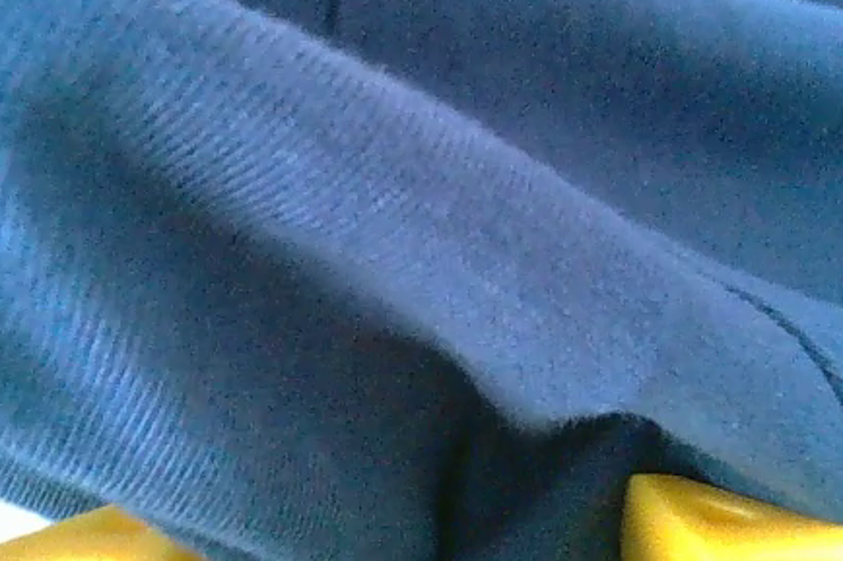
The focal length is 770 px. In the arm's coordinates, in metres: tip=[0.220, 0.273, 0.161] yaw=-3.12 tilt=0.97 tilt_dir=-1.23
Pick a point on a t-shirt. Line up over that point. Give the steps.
T-shirt: at (321, 231)
Going straight down, the gripper lands at: (426, 517)
Offset right in the picture ~ 0.009 m, after correcting for the viewing angle (in raw pixels, the point is left of the landing spot)
Offset up in the picture ~ 0.019 m
Picture right, in the arm's axes = (cos(yaw), sin(yaw)) = (cos(-3.12), sin(-3.12)) = (-1.000, -0.022)
Picture up, in the arm's axes = (-sin(yaw), cos(yaw)) = (0.022, -1.000)
Move = offset right * picture right + offset up * picture up = 0.009 * (-1.000, -0.022) + 0.019 * (0.022, -1.000) = (-0.009, -0.019) m
New position = tip + move = (0.220, 0.273) + (-0.009, -0.019) = (0.211, 0.254) m
Distance to move = sqrt((-0.009)**2 + (-0.019)**2) = 0.021 m
Lined up before the move (within 0.02 m)? 0.021 >= 0.02, so no
